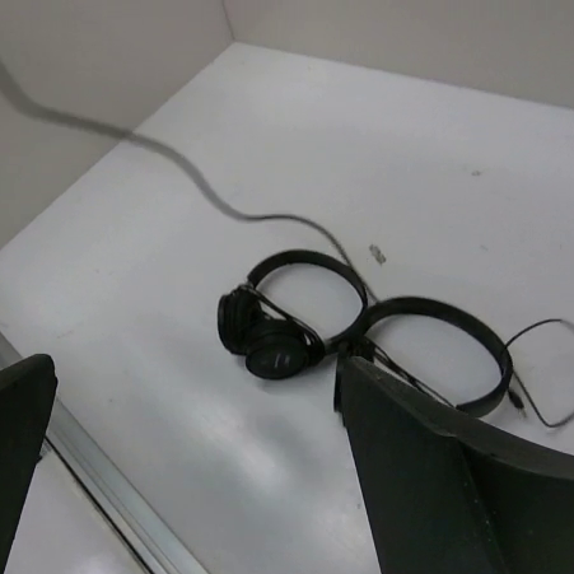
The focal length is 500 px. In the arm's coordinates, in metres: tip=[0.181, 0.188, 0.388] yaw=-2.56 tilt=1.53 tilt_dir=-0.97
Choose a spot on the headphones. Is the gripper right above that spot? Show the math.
Headphones: at (281, 346)
Spot straight below the gripper: (349, 572)
Offset right in the image: about -0.031 m
Offset up in the image: about 0.197 m
Image right, in the arm's axes = (cos(yaw), sin(yaw)) = (cos(-2.56), sin(-2.56)) = (-0.836, -0.549)
Image up, in the arm's axes = (-sin(yaw), cos(yaw)) = (0.549, -0.836)
Move = offset right * image right + offset up * image up = -0.031 * (-0.836, -0.549) + 0.197 * (0.549, -0.836) = (0.134, -0.148) m
Goal = tip + move = (0.181, 0.188) + (0.134, -0.148) = (0.315, 0.040) m
Distance to move = sqrt(0.134^2 + (-0.148)^2) = 0.200 m
Lined up (within 0.02 m)? 0.200 >= 0.02, so no
